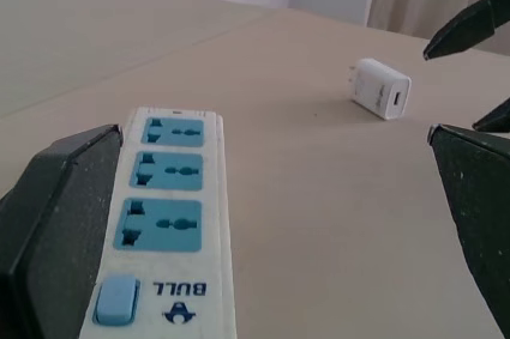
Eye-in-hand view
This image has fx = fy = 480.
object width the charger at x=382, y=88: 2 inches.
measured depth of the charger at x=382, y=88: 15 inches.
